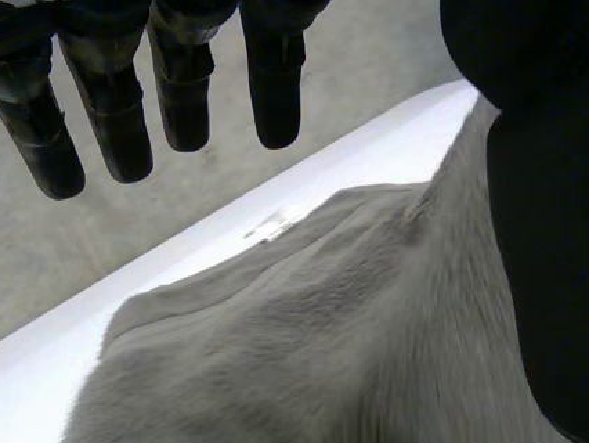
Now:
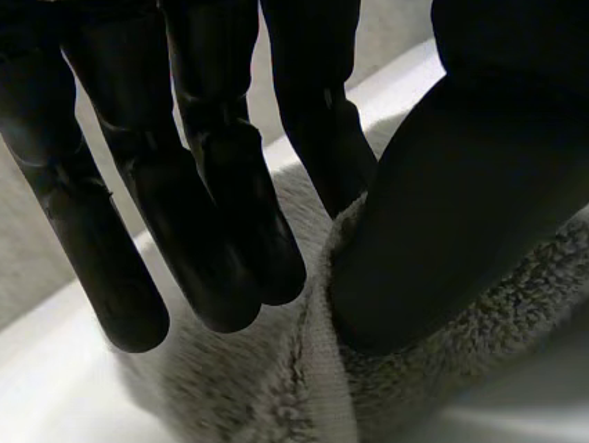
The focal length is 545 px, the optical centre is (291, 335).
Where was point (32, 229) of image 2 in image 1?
[73, 235]
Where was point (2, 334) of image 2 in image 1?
[42, 318]
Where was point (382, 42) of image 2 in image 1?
[389, 88]
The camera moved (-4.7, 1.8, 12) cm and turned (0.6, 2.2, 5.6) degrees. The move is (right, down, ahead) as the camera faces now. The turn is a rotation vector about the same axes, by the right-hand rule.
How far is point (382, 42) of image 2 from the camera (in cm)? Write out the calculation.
Same point in image 1: (389, 88)
Lens distortion: small
Corrected for the turn = (389, 88) rotated by (-0.6, -2.2, -5.6) degrees = (343, 89)
Disparity in y = 89 − 42 = 47 px
Pixels from centre = 89 − 335 = -246 px
Depth = (focal length × move down − pixels from centre × move ahead) ÷ disparity = (545 × 1.8 − (-246) × 12) ÷ 47 = (981 − (-2952)) ÷ 47 = 3933 ÷ 47 = 83.7 cm
